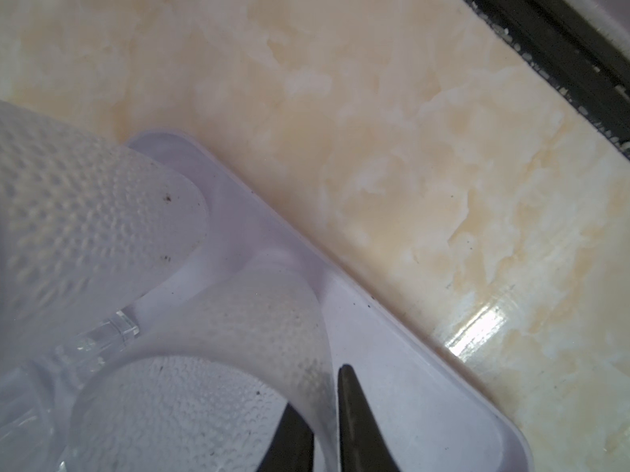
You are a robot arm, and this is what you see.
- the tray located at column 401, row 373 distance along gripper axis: 0.034 meters
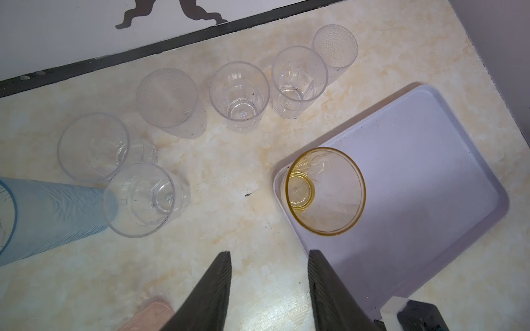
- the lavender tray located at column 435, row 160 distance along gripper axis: 0.250 meters
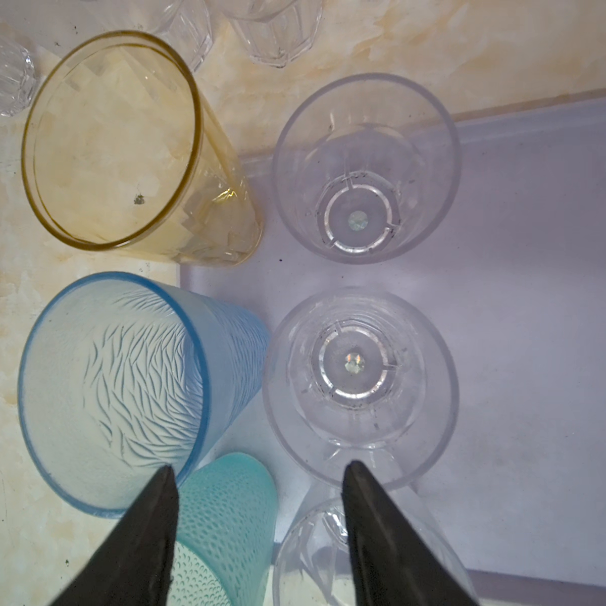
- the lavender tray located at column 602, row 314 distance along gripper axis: 0.108 meters
